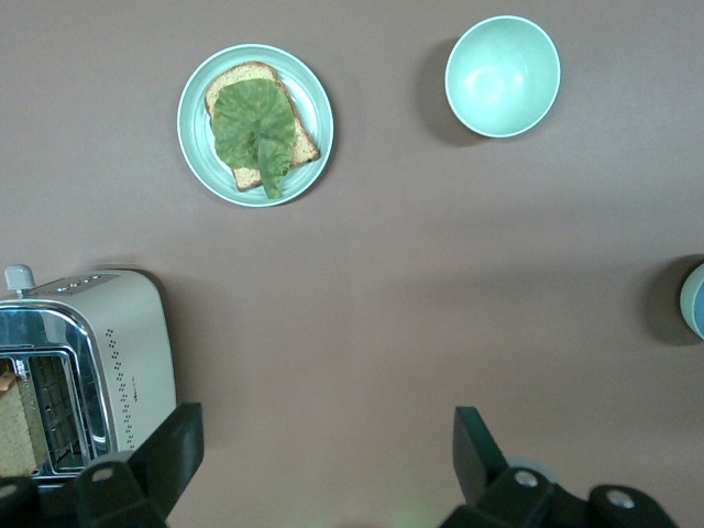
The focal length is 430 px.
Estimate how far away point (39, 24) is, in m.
0.540
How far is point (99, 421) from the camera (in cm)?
46.2
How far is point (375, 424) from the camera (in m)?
0.651
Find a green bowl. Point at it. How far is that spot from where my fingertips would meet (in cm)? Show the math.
Where the fingertips would meet: pixel (328, 429), depth ≈ 16.4 cm
Green bowl: pixel (502, 72), depth ≈ 53.7 cm
Ahead = object depth - fingertip depth = 53.7 - 16.4 = 37.3 cm
Right of the fingertips ≈ 19.6 cm
Down from the fingertips ≈ -31.2 cm
Straight-line distance = √(ahead² + right² + down²) = √(37.3² + 19.6² + (-31.2)²) = 52.4 cm
